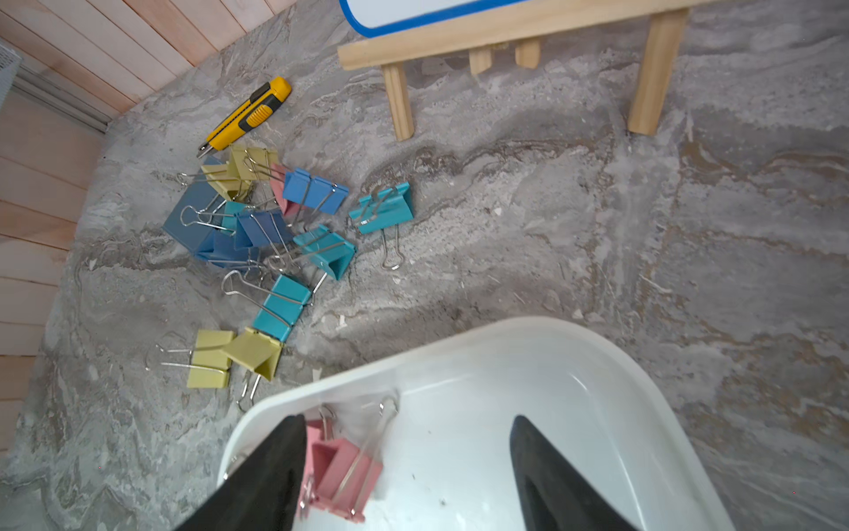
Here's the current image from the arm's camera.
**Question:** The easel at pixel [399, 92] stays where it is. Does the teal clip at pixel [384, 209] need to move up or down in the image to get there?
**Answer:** Up.

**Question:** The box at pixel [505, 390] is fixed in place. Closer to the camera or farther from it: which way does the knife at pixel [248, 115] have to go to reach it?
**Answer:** Closer.

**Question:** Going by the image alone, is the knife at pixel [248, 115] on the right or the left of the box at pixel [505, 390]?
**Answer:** Left.

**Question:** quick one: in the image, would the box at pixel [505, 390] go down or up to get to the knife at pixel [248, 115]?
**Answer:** Up.

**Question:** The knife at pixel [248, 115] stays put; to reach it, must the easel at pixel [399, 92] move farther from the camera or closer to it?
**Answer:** Farther.

